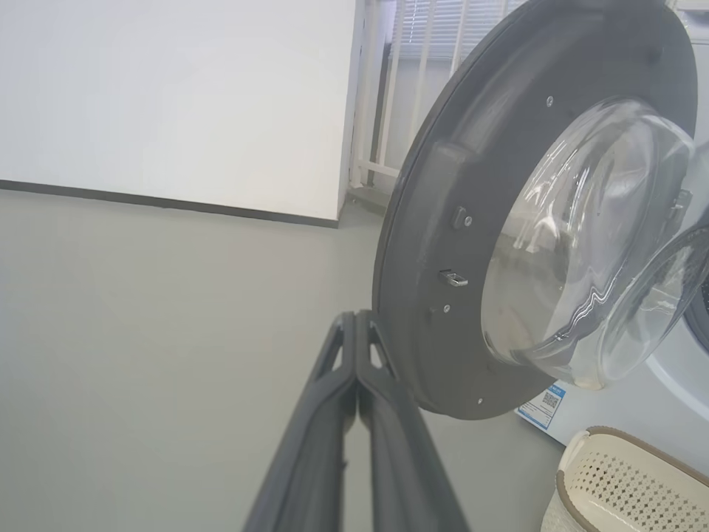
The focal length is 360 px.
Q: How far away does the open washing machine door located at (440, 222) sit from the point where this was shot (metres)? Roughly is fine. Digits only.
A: 0.25
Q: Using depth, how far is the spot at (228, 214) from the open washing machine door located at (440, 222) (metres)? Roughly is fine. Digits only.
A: 1.61
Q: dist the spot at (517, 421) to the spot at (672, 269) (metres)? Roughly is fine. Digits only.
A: 0.54
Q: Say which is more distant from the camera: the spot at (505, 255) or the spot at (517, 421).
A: spot at (517, 421)
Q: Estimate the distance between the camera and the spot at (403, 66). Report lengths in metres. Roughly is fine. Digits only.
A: 1.66
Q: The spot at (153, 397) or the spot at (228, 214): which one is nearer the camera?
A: spot at (153, 397)
